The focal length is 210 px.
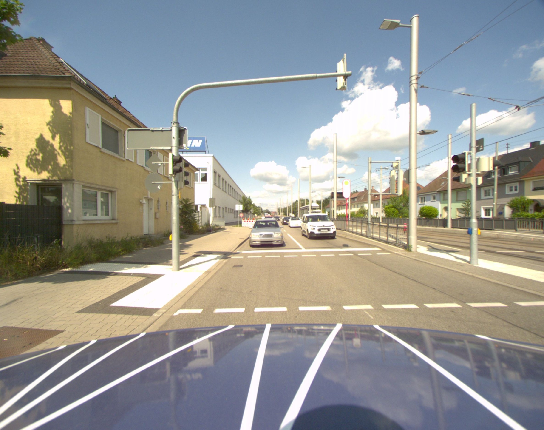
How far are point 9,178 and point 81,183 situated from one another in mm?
2037

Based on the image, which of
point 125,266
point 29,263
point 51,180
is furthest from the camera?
point 51,180

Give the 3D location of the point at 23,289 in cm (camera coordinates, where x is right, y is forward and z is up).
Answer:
(-550, 452, -164)

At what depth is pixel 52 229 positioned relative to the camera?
686 cm

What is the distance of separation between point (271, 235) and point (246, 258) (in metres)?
2.58

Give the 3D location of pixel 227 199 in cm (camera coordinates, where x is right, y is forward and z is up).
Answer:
(-862, 4049, 293)

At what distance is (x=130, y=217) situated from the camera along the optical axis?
405 inches

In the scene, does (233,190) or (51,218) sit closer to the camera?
(51,218)

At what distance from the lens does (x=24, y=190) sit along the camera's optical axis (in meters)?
7.02

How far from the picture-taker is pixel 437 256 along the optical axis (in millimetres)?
7699

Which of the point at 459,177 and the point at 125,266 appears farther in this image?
the point at 125,266

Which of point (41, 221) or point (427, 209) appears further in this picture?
point (427, 209)

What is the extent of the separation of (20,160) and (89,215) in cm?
252

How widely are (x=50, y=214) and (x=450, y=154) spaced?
26878 millimetres

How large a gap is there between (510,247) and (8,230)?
18771 millimetres

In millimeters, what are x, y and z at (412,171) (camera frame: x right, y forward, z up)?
(5243, 7929, 1610)

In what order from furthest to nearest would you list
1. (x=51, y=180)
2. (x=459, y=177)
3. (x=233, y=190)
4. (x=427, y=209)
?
(x=233, y=190) > (x=427, y=209) > (x=51, y=180) > (x=459, y=177)

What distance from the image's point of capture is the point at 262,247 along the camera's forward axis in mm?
11113

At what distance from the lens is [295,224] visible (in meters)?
29.3

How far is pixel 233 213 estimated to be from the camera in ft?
158

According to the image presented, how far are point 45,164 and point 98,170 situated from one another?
4.91 ft

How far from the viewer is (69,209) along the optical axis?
7.11 meters

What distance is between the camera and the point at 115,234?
30.2ft
